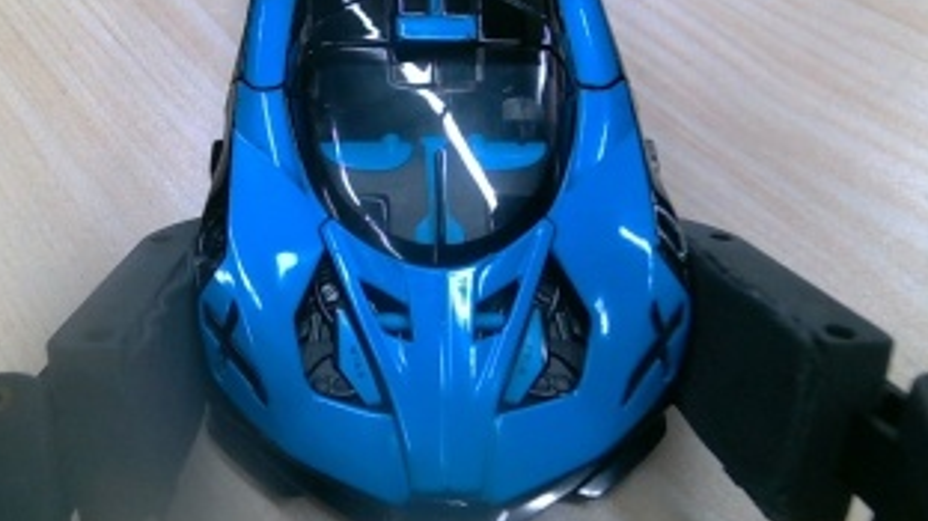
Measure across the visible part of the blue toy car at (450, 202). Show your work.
True span ≈ 6.4 cm
Opposite edges: (209, 202), (664, 202)
Span in the image = 664 - 209 = 455 px
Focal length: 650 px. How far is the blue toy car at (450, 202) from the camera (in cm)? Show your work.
Depth = focal length × true span / span in the image = 650 × 6.4 / 455 = 9.1 cm
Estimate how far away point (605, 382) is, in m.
0.082
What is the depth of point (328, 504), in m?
0.085
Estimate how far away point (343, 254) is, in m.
0.089
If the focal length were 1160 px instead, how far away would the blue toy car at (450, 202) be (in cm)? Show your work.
Depth = focal length × true span / span in the image = 1160 × 6.4 / 455 = 16.3 cm
